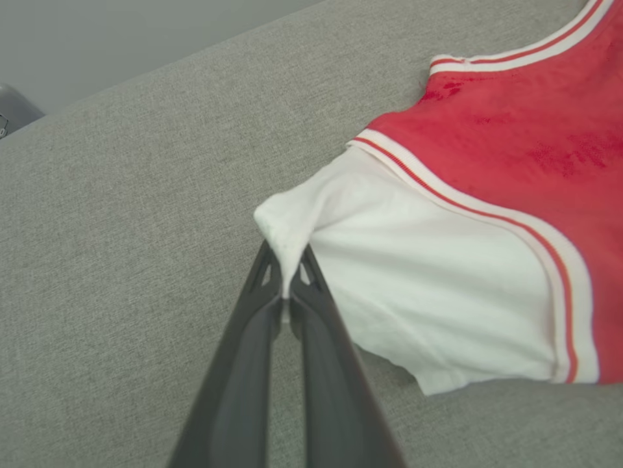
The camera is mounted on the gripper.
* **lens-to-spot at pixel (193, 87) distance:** 21 centimeters
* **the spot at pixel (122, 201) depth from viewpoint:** 18 centimeters
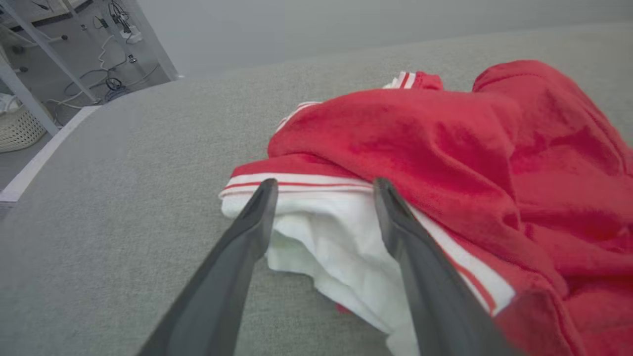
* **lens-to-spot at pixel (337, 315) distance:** 13 centimeters
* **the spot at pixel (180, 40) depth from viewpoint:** 51 centimeters
